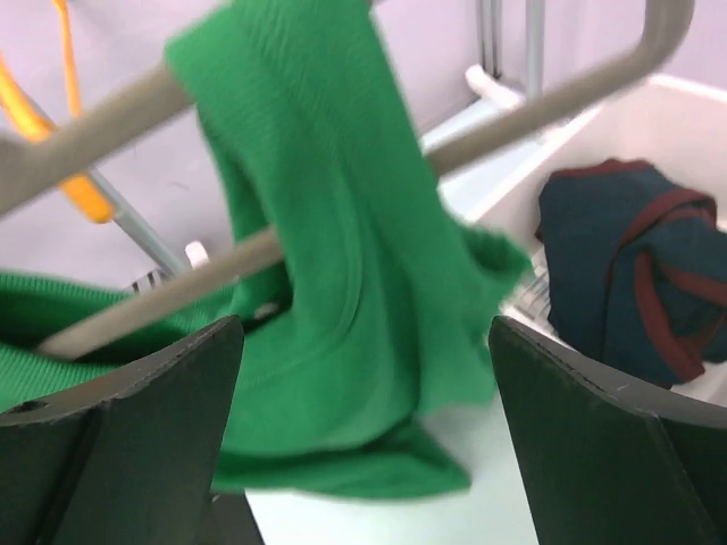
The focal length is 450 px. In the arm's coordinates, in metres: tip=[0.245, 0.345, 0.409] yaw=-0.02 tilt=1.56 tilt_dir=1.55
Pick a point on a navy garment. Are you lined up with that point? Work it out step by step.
Navy garment: pixel (632, 239)
Going straight down, the gripper lands at: (464, 523)
Offset right in the picture: about 0.207 m
Offset up in the picture: about 0.218 m
Picture right, in the arm's axes = (cos(yaw), sin(yaw)) = (cos(-0.02), sin(-0.02)) = (1.000, -0.020)
Picture up, in the arm's axes = (-sin(yaw), cos(yaw)) = (0.020, 1.000)
Move = offset right * picture right + offset up * picture up = 0.207 * (1.000, -0.020) + 0.218 * (0.020, 1.000) = (0.211, 0.214) m
Goal = tip + move = (0.245, 0.345) + (0.211, 0.214) = (0.456, 0.559) m
Distance to move = sqrt(0.211^2 + 0.214^2) = 0.301 m
Lined up (within 0.02 m)? 0.301 >= 0.02, so no
